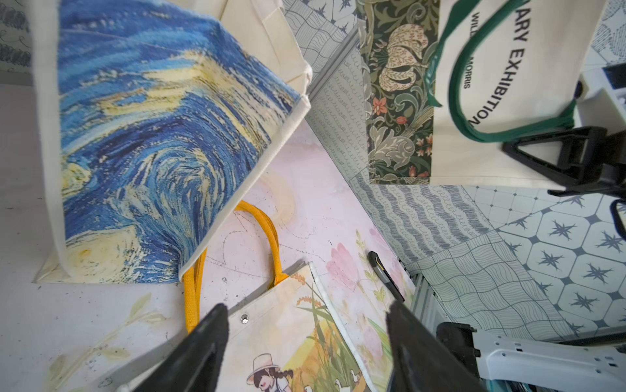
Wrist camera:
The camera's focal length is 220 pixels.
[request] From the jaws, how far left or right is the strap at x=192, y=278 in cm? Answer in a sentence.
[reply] I'd say 15.6 cm left.
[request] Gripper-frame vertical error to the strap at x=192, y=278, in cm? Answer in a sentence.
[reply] Move 14.4 cm down.
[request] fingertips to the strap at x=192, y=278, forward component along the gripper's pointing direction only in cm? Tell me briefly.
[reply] 15.2 cm along the approach axis.
